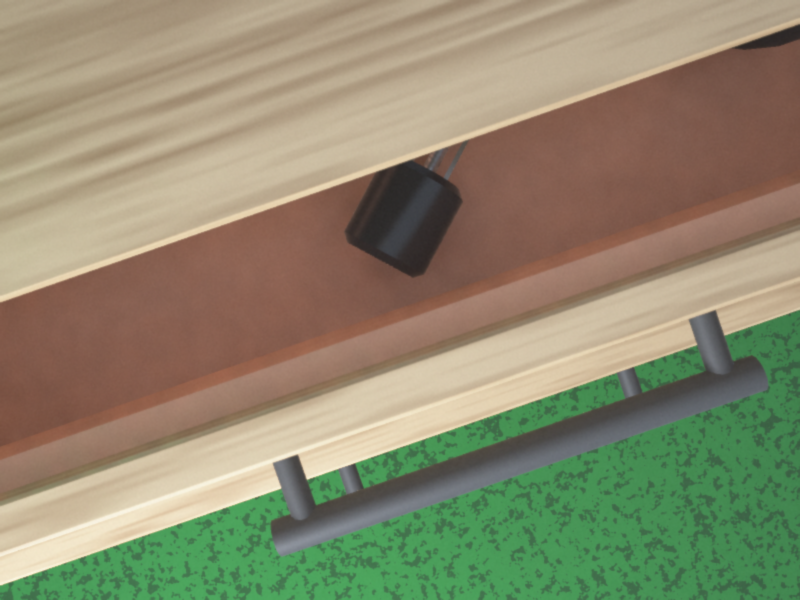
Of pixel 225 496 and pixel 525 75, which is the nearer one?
pixel 525 75

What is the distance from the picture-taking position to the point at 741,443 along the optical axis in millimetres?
515

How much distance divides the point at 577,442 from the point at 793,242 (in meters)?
0.081

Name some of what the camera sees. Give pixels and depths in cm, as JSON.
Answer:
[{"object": "plug", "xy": [406, 213], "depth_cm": 24.1}]

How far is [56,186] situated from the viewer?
0.545 feet

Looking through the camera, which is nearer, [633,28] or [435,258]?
[633,28]

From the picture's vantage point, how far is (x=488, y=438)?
1.688 feet

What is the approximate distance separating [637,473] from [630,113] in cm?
31.0

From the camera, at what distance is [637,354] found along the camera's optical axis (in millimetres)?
290

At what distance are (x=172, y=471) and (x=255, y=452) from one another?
0.019 metres

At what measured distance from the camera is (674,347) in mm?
290

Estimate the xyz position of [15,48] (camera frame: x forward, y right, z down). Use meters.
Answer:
(0.165, -0.081, -0.053)

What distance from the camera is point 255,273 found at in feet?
0.904

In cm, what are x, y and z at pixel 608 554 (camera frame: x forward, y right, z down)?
(51.7, 13.8, 16.8)

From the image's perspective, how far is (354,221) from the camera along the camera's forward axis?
0.814 ft

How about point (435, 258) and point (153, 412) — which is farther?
point (435, 258)

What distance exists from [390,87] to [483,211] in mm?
115

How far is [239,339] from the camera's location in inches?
10.88
